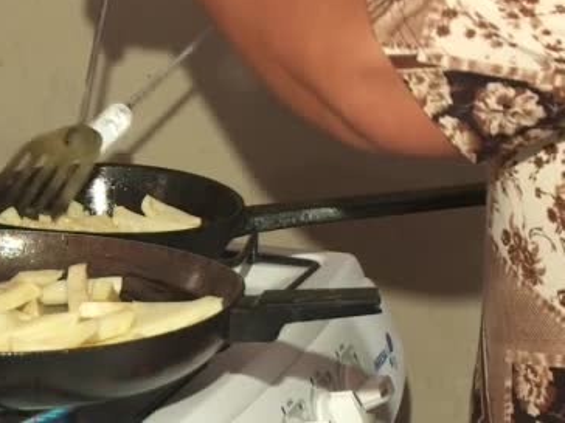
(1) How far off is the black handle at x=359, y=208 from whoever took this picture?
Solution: around 1.66 m
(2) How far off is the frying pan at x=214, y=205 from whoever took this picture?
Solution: around 1.77 m
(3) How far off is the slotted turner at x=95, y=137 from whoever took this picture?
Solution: around 1.75 m
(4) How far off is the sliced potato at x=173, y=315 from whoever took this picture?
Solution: around 1.42 m
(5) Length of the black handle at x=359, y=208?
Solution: around 0.20 m
